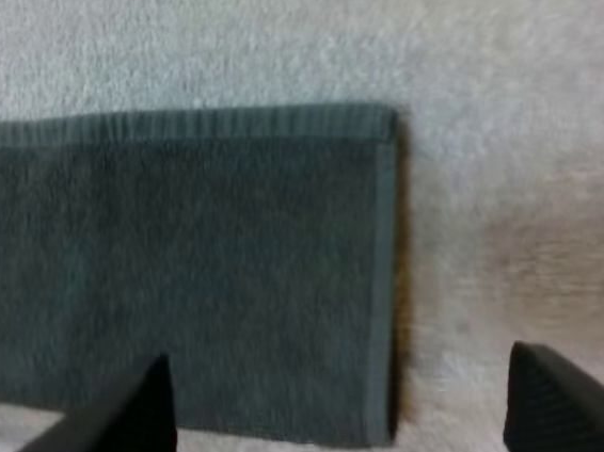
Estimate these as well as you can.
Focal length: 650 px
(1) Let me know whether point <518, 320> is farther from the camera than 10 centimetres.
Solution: yes
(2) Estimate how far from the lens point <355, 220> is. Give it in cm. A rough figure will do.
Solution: 27
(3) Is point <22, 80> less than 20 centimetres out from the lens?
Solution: no
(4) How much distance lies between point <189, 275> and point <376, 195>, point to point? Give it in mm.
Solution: 95
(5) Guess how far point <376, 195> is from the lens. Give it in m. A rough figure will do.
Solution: 0.27
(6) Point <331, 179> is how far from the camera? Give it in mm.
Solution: 278
